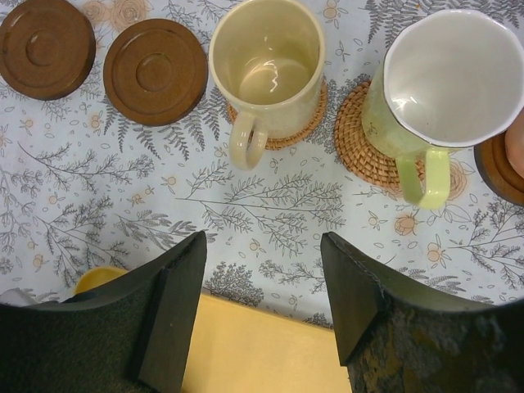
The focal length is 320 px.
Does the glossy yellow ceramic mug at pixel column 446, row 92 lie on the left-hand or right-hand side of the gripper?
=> right
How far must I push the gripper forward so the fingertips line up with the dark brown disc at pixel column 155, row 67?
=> roughly 9.2 in
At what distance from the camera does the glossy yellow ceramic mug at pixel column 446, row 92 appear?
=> roughly 10.1 in
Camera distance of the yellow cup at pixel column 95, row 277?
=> roughly 12.6 in
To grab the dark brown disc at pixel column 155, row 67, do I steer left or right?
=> left
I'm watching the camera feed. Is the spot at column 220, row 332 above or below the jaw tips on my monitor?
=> below
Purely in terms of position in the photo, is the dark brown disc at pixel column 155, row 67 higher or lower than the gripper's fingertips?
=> higher
